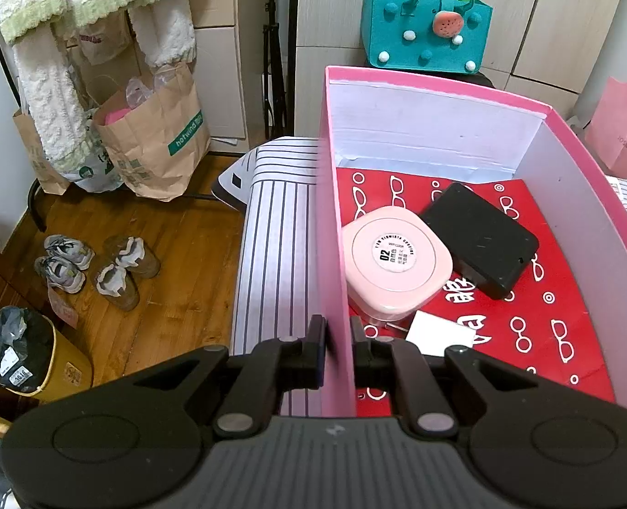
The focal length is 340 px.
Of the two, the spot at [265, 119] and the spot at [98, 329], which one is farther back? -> spot at [265, 119]
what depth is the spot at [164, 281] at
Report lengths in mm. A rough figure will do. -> 967
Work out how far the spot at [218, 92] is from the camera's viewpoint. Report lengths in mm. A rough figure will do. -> 1051
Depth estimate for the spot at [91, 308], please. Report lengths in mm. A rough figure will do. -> 893
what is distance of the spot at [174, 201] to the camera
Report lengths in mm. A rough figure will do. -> 1138
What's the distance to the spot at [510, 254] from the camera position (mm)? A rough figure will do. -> 222
